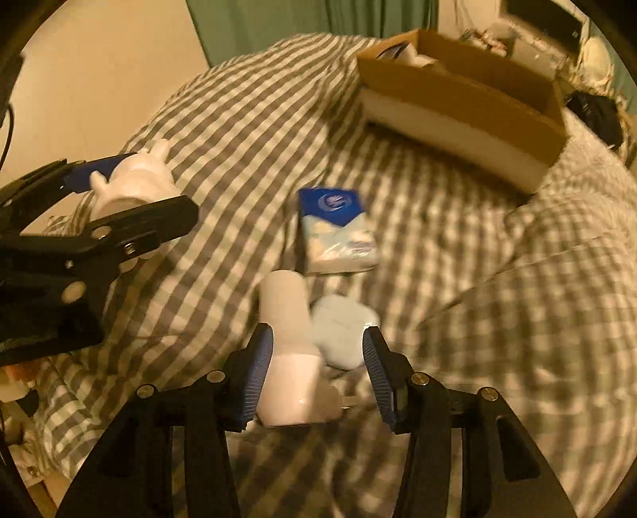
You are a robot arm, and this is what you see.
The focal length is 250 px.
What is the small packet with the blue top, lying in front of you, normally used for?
Probably holding tissues or wipes
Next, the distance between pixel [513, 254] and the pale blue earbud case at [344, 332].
16.1 centimeters.
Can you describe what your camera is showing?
Black gripper jaws reach towards a white bottle-like object and a pale rounded item on a rumpled checked bedcover, with a small packet and a cardboard box further back and another black gripper holding a white object on the left.
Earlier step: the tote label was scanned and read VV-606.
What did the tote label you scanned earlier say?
VV-606
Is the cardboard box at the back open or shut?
Open
